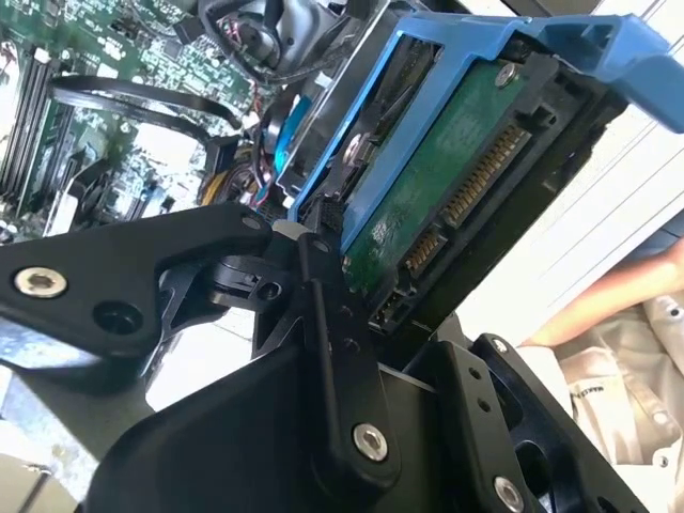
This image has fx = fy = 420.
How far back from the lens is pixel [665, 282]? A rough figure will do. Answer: 56 centimeters.
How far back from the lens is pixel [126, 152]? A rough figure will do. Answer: 36 centimeters.
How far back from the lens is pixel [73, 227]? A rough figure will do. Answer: 33 centimeters.
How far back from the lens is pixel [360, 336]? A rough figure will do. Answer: 9 centimeters.
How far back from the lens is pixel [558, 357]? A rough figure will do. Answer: 65 centimeters.
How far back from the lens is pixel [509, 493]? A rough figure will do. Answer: 7 centimeters.
